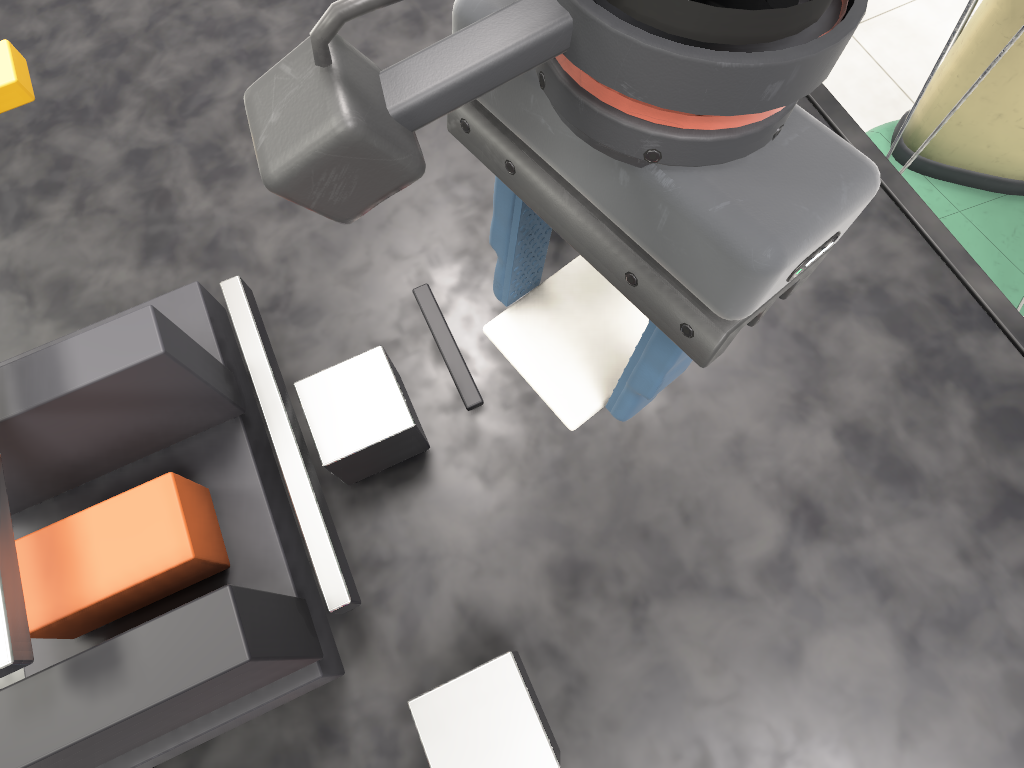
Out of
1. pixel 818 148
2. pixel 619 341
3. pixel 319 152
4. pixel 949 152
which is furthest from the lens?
pixel 949 152

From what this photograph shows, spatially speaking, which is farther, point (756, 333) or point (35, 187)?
point (35, 187)

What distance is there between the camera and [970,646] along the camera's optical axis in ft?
1.473

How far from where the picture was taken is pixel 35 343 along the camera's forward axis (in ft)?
1.917

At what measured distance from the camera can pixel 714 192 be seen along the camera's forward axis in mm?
149

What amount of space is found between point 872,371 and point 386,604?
1.342 ft

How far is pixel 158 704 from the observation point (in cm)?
32.1

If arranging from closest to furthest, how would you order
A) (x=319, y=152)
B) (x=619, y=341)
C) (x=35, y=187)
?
(x=319, y=152), (x=619, y=341), (x=35, y=187)

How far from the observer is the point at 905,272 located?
21.75 inches

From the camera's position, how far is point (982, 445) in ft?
1.630

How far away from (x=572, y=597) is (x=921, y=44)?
186.3 cm

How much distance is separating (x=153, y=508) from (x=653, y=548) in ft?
1.098

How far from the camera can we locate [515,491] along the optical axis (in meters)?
0.508

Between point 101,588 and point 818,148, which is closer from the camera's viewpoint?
point 818,148

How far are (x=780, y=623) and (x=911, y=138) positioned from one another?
116.5 centimetres

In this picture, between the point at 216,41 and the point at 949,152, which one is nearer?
the point at 216,41

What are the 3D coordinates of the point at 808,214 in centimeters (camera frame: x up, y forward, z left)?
(3.7, 14.9, -6.5)

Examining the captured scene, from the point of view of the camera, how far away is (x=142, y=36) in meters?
0.714

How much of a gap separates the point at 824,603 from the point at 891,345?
8.29 inches

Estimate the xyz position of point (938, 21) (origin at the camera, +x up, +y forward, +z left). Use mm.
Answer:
(925, 1718, -1089)

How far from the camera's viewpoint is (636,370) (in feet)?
0.767

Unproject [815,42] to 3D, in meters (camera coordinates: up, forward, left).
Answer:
(0.065, 0.128, -0.058)

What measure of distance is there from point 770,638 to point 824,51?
0.424 meters
